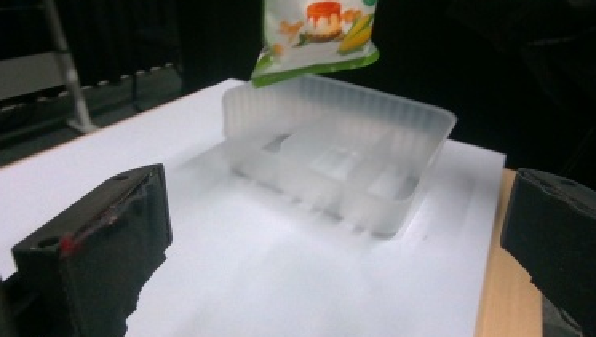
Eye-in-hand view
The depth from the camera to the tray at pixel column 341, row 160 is 45.7 cm.
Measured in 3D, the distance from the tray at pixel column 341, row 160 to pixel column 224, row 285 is 23.3 cm.
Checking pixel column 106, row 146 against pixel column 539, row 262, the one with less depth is pixel column 539, row 262.
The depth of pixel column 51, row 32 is 150.4 cm.
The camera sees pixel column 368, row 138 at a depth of 44.7 cm.
